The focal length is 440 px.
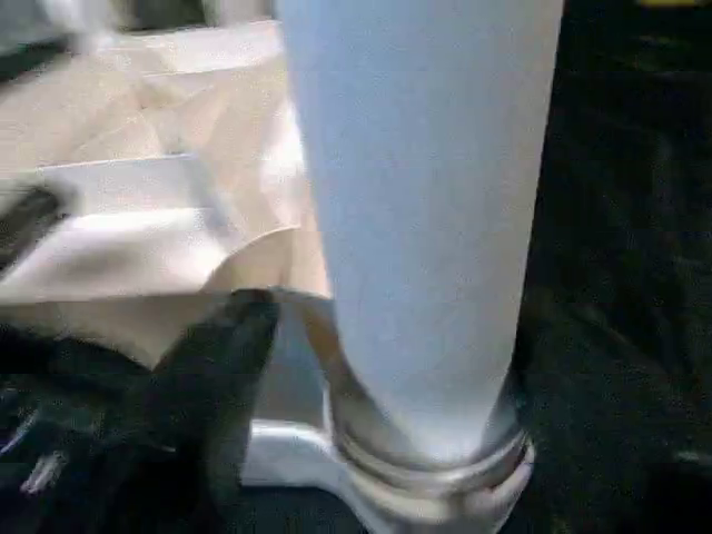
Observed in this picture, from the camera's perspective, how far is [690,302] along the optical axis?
8.28 inches

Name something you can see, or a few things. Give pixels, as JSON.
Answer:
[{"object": "socket collar", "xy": [428, 473]}]
